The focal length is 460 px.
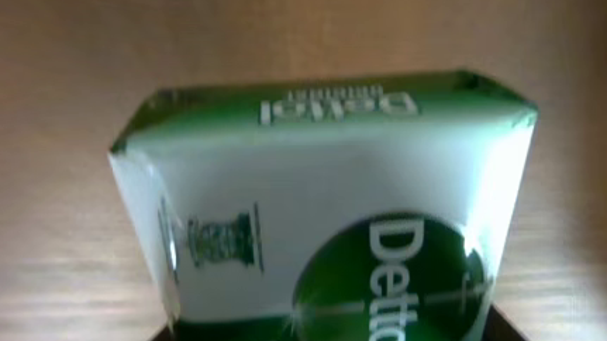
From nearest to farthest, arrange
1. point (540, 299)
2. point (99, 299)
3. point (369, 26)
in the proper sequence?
point (369, 26) < point (540, 299) < point (99, 299)

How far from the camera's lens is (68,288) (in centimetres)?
19.6

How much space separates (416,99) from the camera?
0.205 ft

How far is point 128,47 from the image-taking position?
0.150m

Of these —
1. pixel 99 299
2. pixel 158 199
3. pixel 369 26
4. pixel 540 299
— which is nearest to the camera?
pixel 158 199

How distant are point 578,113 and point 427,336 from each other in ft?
0.371

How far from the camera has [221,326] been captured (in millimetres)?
67

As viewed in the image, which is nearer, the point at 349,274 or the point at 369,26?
the point at 349,274

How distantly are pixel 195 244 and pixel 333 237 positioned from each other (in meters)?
0.018

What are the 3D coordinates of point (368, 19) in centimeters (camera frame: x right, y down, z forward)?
(2.0, -4.7, 13.8)

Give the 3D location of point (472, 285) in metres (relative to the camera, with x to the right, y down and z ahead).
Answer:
(0.025, 0.017, 0.066)

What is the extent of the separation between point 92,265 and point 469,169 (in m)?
0.172

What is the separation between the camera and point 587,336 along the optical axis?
0.597ft

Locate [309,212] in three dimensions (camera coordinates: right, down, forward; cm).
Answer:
(0.1, 0.5, 6.0)

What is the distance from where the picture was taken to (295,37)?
14.3 centimetres

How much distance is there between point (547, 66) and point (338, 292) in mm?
115

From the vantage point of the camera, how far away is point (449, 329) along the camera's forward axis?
6.8 centimetres

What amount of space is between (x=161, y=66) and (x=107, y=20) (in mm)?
21

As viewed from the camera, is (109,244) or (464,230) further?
(109,244)

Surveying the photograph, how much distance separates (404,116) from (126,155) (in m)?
0.035

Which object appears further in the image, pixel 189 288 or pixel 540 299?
pixel 540 299

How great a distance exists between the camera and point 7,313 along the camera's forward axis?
205mm

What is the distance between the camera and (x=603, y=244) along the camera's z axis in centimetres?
16.3
